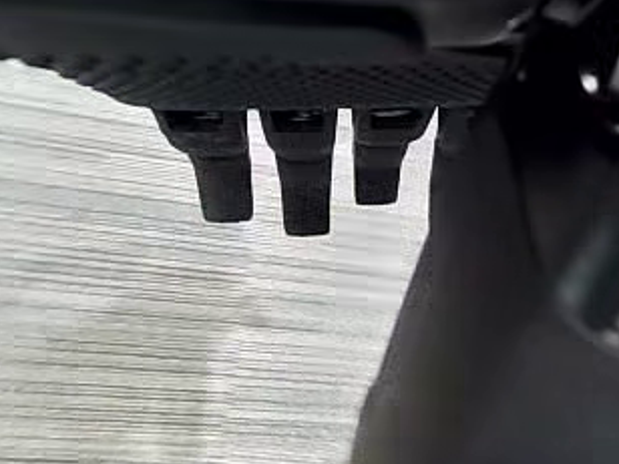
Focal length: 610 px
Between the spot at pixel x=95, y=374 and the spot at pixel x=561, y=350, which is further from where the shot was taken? spot at pixel x=95, y=374
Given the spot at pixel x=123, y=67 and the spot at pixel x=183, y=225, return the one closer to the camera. spot at pixel x=123, y=67
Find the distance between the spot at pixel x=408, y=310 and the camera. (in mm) 89
